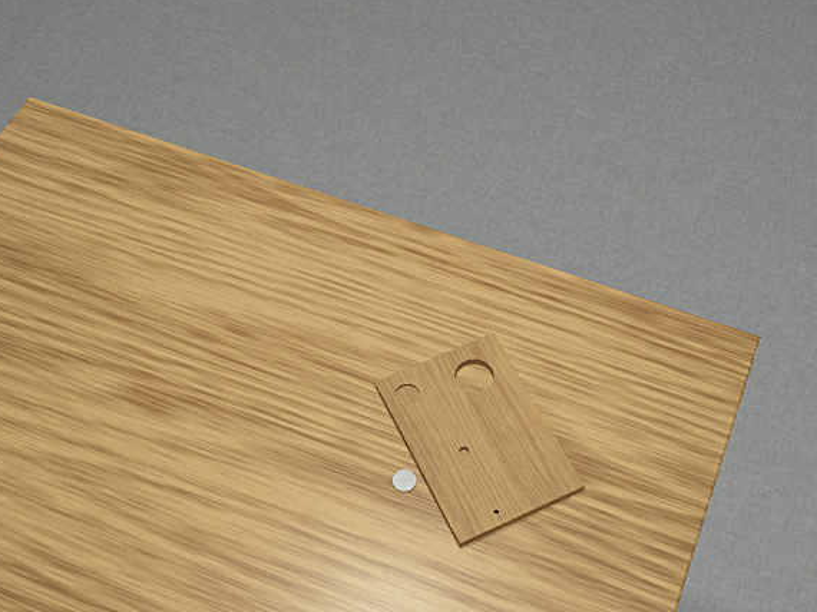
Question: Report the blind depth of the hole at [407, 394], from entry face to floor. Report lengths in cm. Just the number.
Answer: 0.3

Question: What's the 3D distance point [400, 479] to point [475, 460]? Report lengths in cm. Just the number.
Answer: 6.0

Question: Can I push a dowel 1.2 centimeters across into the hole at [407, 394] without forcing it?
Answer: yes

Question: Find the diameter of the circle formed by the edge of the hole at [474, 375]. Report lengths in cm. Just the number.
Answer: 3.2

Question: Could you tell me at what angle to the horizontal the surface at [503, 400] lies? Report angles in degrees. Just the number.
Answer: 0

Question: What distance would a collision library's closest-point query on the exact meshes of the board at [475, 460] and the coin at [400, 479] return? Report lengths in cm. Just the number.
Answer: 0.5

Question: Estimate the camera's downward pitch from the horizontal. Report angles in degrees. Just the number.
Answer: 57

